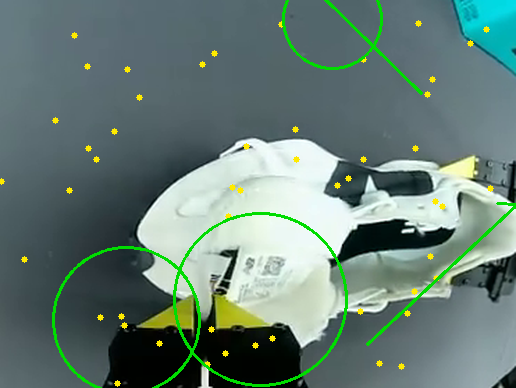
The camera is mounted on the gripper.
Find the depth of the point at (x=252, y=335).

0.083 meters

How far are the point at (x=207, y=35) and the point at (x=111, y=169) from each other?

0.127 meters

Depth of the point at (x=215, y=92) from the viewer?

0.209 meters

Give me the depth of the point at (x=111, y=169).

0.195 meters

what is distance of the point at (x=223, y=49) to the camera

0.207 meters

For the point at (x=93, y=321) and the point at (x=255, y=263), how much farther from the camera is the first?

0.078 meters

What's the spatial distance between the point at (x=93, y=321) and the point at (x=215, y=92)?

0.210 meters

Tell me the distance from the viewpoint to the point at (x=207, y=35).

0.203 meters

